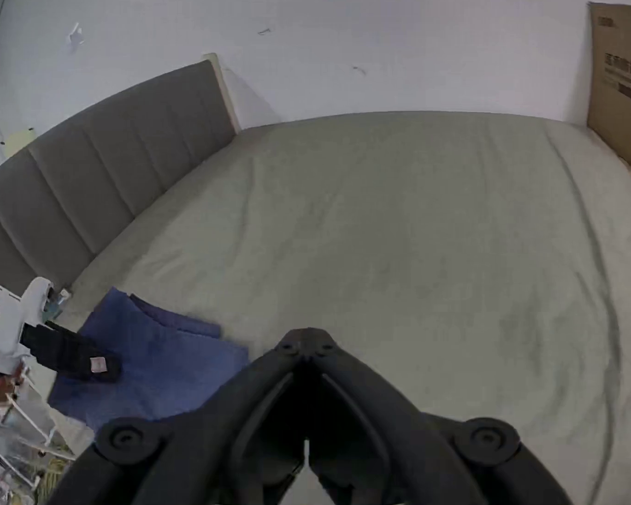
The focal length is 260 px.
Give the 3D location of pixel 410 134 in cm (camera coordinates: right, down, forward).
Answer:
(26.9, -32.2, 65.2)

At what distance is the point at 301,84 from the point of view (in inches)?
34.07

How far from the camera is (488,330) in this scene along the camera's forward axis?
0.816 feet

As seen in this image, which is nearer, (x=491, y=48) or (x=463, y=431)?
(x=463, y=431)

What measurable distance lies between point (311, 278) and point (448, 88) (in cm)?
83.2

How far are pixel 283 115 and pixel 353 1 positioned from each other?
54.1 centimetres

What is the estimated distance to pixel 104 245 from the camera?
563 millimetres

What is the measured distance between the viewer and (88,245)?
514 mm

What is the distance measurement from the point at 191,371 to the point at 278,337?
0.386 ft

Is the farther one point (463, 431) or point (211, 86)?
point (211, 86)

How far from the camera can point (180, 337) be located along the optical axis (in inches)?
12.60

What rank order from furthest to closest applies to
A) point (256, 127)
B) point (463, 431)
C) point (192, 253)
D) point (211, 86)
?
point (256, 127) > point (211, 86) > point (192, 253) > point (463, 431)

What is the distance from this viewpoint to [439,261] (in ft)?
1.10

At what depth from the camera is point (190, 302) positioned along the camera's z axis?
1.219 ft

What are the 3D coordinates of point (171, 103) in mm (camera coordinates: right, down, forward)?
(-485, -486, 692)

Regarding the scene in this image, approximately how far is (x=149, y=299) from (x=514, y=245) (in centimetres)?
58.9

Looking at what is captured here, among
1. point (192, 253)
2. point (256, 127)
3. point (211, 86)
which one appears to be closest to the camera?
point (192, 253)

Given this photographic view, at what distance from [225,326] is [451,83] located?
963mm

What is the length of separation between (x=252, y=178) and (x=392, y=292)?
47.2 cm

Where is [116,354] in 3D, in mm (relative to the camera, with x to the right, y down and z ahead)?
(-297, 165, 305)

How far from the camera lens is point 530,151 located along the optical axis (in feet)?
1.58

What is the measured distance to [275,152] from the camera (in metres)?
0.74

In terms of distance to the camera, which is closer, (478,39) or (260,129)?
(478,39)
